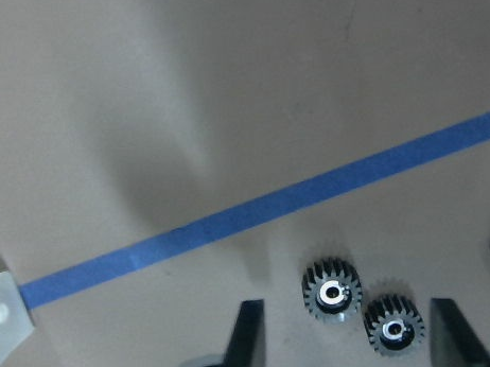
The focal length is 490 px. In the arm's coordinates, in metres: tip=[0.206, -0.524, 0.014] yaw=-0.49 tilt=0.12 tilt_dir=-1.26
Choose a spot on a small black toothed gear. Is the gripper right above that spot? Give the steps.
Small black toothed gear: at (332, 287)
Spot straight below the gripper: (337, 294)
Error right in the picture ~ -0.001 m
Error up in the picture ~ 0.003 m
Picture right, in the arm's axes = (cos(yaw), sin(yaw)) = (cos(-0.49), sin(-0.49)) = (0.882, -0.471)
Picture up, in the arm's axes = (-sin(yaw), cos(yaw)) = (0.471, 0.882)
Move = error right * picture right + error up * picture up = -0.001 * (0.882, -0.471) + 0.003 * (0.471, 0.882) = (0.001, 0.003) m
New position = tip + move = (0.206, -0.524) + (0.001, 0.003) = (0.207, -0.521) m
Distance to move = sqrt(0.001**2 + 0.003**2) = 0.003 m
Lined up (within 0.02 m)? 0.003 < 0.02, so yes
